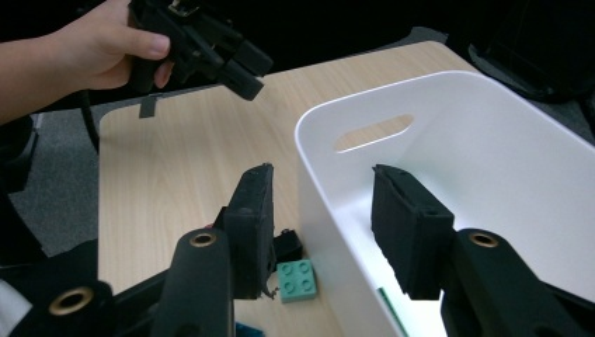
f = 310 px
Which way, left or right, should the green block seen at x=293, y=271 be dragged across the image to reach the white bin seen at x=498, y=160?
Right.
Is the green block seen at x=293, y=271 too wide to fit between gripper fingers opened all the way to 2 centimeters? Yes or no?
Yes.
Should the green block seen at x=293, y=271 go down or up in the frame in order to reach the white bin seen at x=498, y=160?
Up.
